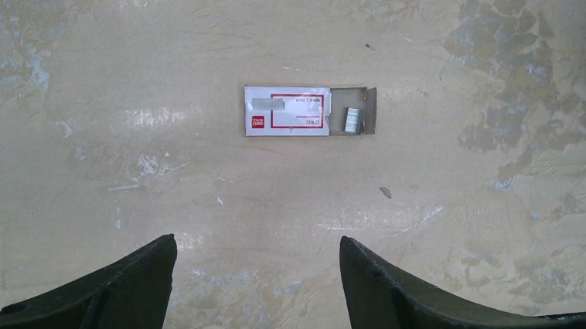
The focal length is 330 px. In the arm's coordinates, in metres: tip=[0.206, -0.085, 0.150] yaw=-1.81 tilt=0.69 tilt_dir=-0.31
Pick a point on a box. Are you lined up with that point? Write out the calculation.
Box: pixel (294, 111)
Where the gripper would land if lowered straight down: (254, 191)
Offset right in the image ~ 0.032 m
Offset up in the image ~ 0.067 m
Image right, in the arm's axes = (cos(yaw), sin(yaw)) = (cos(-1.81), sin(-1.81)) = (-0.237, -0.972)
Image up, in the arm's axes = (-sin(yaw), cos(yaw)) = (0.972, -0.237)
Move = offset right * image right + offset up * image up = 0.032 * (-0.237, -0.972) + 0.067 * (0.972, -0.237) = (0.058, -0.047) m
Target = tip + move = (0.206, -0.085) + (0.058, -0.047) = (0.264, -0.132) m
Distance to move = sqrt(0.058**2 + (-0.047)**2) = 0.075 m
Lined up (within 0.02 m)? 0.075 >= 0.02, so no
